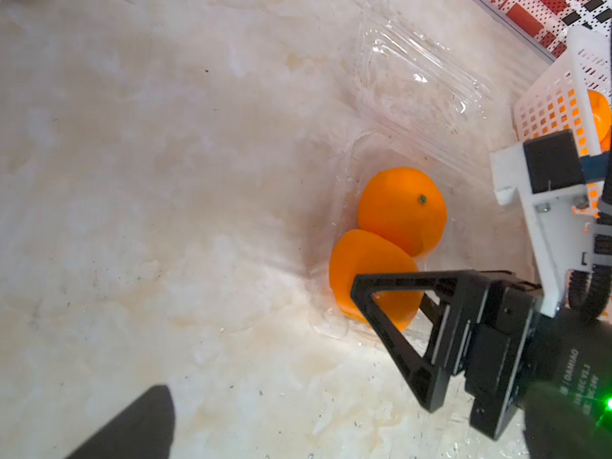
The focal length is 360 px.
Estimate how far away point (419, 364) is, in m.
0.187
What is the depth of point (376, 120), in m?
0.356
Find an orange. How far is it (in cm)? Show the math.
Pixel: (402, 209)
Edges: (366, 186), (444, 229)
Size in the image = √((444 - 366)² + (229 - 186)²) = 89 px
Actual size ≈ 7.2 cm
Depth = focal length × actual size / size in the image = 360 × 7.2 / 89 = 29.1 cm
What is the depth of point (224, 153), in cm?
27.2
